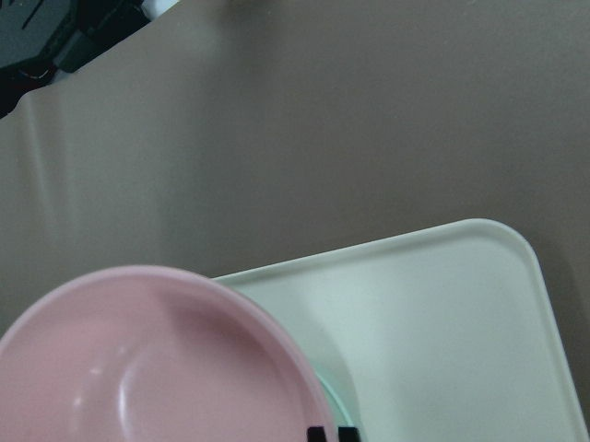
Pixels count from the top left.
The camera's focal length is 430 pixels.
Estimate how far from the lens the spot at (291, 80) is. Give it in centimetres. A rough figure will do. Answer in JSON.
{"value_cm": 36}
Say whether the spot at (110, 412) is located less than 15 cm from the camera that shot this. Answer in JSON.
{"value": false}
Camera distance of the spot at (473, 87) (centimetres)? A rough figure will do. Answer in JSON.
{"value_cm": 29}
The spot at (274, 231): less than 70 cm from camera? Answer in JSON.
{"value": true}
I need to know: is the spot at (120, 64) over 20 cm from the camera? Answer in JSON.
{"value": true}
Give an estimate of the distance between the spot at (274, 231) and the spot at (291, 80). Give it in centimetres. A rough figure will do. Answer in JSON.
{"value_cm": 13}
